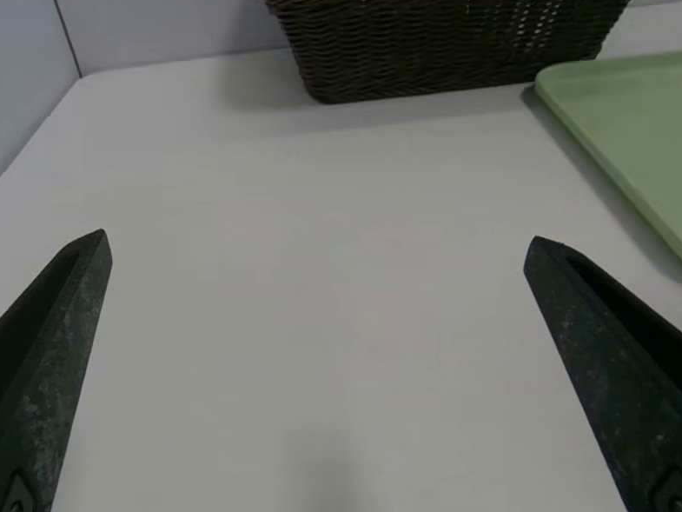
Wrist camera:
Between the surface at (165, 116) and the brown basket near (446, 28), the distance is 9.5 inches.
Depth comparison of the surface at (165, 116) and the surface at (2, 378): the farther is the surface at (165, 116).
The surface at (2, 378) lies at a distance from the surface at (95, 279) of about 1.4 inches.
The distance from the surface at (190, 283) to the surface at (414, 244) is 4.9 inches.
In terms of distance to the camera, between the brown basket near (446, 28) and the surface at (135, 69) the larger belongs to the surface at (135, 69).
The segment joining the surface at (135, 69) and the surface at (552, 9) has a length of 16.2 inches.
